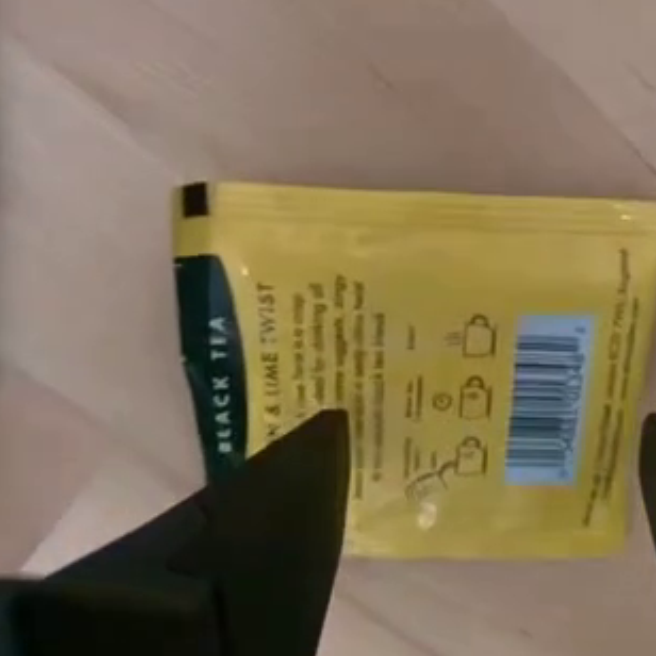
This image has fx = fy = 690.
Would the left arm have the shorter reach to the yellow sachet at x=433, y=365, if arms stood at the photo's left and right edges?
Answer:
no
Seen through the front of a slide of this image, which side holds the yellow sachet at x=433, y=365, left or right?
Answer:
right
